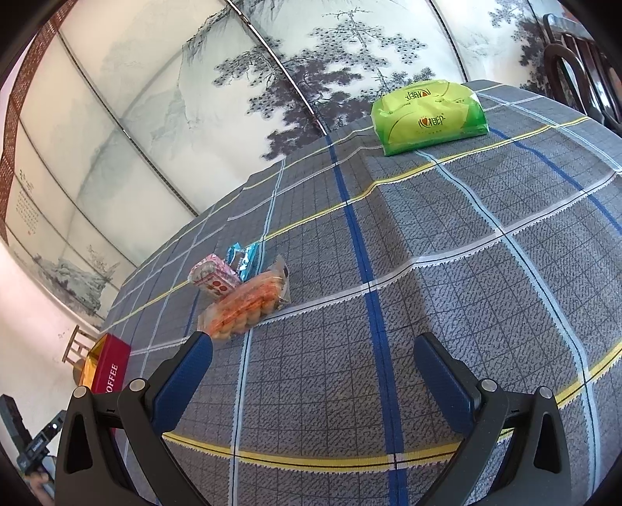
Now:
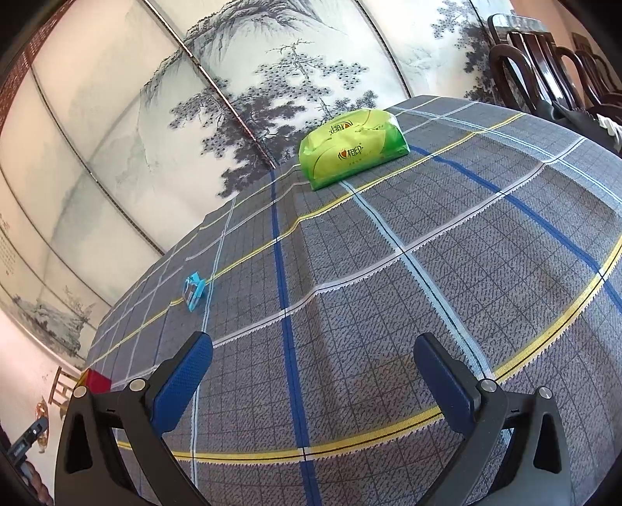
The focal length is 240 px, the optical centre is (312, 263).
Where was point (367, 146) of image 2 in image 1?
[449, 118]
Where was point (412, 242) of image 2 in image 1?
[511, 224]
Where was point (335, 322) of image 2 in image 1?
[440, 304]
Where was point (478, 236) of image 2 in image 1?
[571, 231]
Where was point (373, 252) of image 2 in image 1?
[471, 229]
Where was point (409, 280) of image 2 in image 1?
[514, 265]
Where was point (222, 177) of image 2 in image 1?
[269, 139]
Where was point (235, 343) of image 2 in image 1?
[300, 318]
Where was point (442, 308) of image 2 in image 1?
[547, 299]
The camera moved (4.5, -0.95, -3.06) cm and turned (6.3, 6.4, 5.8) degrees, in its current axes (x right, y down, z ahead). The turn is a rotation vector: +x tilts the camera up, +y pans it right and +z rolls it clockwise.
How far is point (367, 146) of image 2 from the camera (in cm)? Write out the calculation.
Same point in image 1: (449, 118)
Lens distortion: too large to triangulate
Estimated depth ≈ 25.5 cm
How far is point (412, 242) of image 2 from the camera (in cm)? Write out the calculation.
Same point in image 1: (511, 224)
Lens distortion: too large to triangulate
Estimated depth ≈ 16.9 cm
